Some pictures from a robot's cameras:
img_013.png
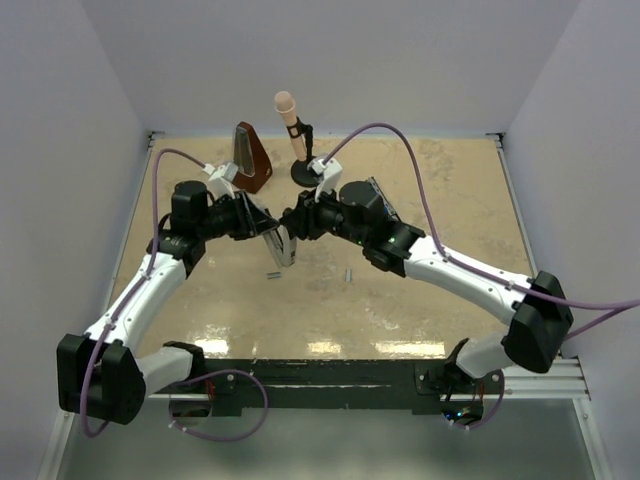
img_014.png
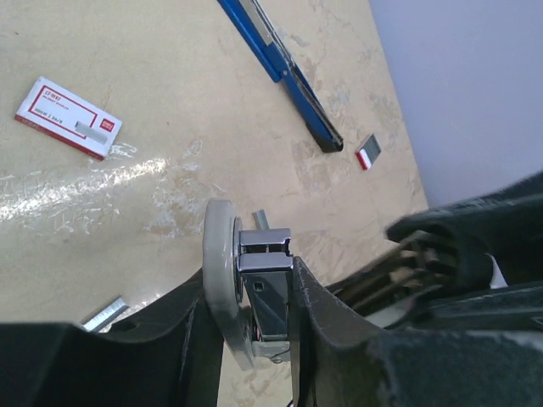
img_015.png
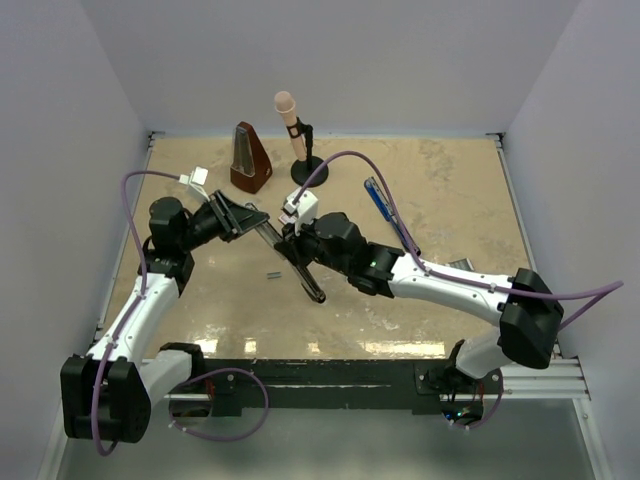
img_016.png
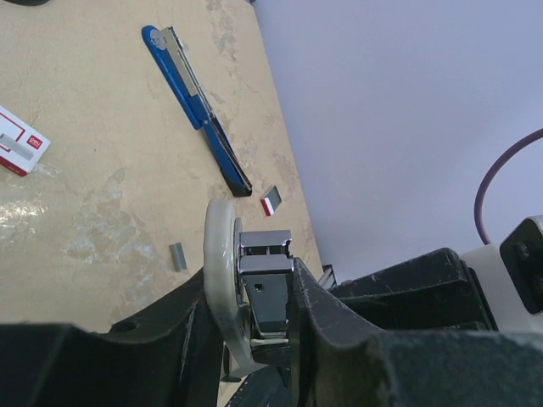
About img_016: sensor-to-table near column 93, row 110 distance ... 357 mm.
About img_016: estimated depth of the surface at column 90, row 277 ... 317 mm.
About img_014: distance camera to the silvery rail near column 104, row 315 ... 279 mm.
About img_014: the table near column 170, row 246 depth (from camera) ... 327 mm.
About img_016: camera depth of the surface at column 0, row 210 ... 262 mm.
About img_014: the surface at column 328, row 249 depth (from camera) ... 497 mm.
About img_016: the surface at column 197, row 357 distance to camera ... 79 mm.
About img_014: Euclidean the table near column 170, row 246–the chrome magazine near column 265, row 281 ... 231 mm.
